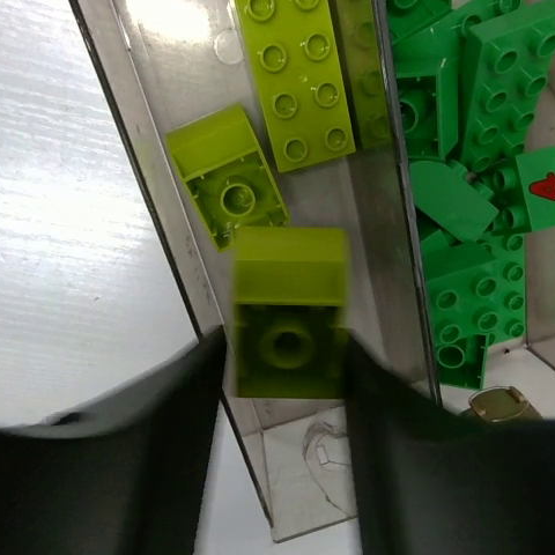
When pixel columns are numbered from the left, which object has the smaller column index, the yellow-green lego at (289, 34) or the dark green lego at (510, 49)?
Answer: The yellow-green lego.
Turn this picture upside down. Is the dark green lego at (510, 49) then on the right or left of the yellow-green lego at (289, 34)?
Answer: Left.
